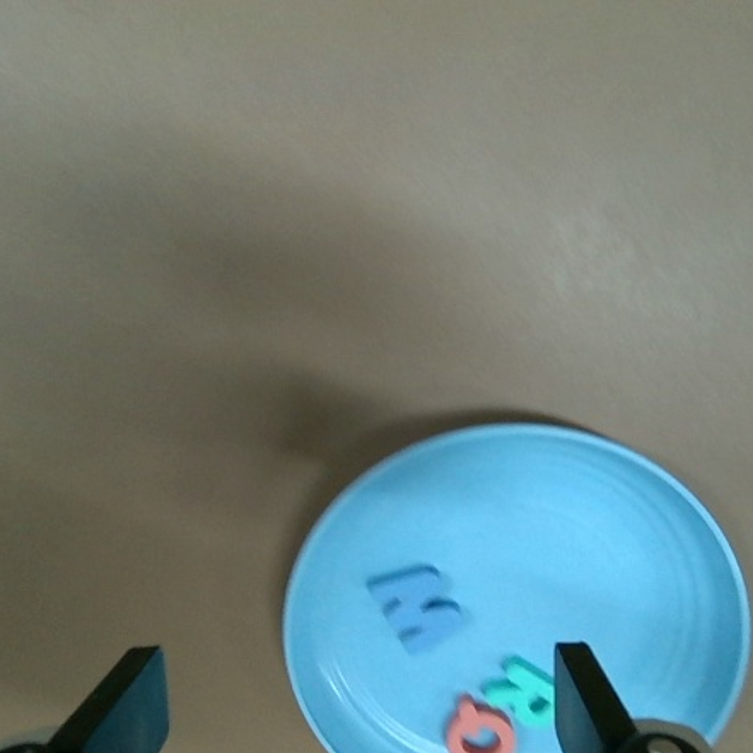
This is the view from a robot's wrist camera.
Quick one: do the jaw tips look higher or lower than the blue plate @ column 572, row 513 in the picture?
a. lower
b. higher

a

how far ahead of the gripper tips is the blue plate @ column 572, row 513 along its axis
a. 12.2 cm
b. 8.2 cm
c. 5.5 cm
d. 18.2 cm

a

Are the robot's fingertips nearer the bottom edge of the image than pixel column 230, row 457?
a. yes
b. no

a

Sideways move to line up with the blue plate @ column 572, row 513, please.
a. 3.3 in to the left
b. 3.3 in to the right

b

